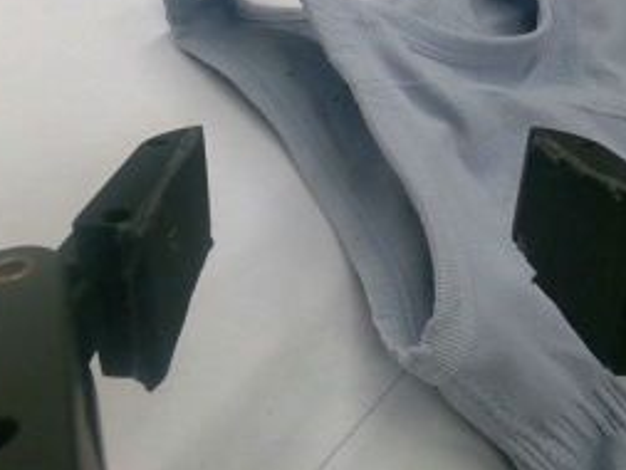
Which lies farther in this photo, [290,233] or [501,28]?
[501,28]

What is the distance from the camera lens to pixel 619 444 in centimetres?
16.2

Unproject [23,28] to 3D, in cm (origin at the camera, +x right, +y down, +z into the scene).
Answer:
(-12.5, -8.9, 23.1)

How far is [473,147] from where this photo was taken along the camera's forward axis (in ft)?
0.725

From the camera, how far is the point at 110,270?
0.258ft

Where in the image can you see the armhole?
(416, 332)

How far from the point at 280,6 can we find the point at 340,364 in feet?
0.575

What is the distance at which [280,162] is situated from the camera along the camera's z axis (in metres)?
0.215

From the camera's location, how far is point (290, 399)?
16.6 centimetres

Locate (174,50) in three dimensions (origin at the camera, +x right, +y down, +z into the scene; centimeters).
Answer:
(-6.2, -8.2, 23.8)

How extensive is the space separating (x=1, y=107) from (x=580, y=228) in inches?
8.14

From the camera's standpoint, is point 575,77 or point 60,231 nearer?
point 60,231

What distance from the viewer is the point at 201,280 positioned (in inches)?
7.17

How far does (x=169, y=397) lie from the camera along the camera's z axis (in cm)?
16.1

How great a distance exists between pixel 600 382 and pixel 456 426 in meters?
0.048

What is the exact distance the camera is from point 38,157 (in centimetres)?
19.7

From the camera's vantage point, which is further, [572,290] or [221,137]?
[221,137]
